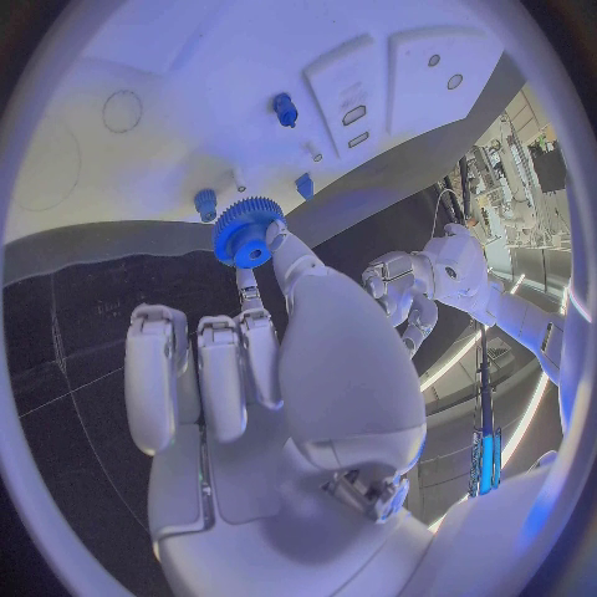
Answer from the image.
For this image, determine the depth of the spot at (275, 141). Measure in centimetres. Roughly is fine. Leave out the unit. 12
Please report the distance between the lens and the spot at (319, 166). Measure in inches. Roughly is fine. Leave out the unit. 7
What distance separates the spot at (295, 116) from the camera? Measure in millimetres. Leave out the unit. 89
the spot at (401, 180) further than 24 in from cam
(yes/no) no
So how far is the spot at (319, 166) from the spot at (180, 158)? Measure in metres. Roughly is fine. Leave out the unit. 0.15
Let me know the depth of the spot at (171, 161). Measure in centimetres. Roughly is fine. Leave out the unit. 9
